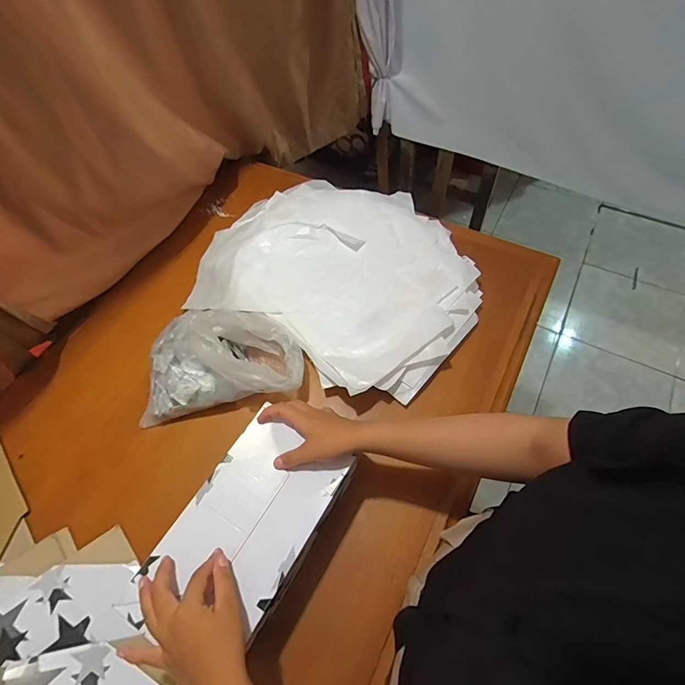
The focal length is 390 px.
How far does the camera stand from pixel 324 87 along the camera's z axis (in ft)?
3.357

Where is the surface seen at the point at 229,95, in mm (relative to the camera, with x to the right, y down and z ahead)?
(-240, -524, 821)

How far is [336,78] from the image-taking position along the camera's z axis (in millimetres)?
1028

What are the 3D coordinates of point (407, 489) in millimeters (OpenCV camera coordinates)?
(98, 222, 586)

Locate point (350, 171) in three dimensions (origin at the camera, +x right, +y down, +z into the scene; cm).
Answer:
(4.0, -86.1, 195.3)

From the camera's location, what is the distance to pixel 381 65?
2.985 ft

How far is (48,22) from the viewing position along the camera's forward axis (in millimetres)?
469

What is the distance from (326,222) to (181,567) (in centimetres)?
62.4

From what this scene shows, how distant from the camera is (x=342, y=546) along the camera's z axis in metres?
0.542

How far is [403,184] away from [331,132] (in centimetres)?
65.6

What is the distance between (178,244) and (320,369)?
46.6 cm

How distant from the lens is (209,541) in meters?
0.459

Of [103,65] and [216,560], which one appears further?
[103,65]

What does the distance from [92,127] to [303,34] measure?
0.572 meters

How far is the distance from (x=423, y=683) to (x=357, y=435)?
230mm

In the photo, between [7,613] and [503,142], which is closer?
[7,613]

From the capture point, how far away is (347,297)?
71.2cm

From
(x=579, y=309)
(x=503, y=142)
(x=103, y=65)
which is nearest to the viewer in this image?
(x=103, y=65)

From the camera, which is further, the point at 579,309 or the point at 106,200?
the point at 579,309

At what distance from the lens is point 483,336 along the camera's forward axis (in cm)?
68.9

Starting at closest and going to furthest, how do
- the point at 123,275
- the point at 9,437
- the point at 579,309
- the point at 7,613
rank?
the point at 7,613, the point at 9,437, the point at 123,275, the point at 579,309

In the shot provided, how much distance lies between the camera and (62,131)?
557 mm

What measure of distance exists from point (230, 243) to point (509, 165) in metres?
0.747
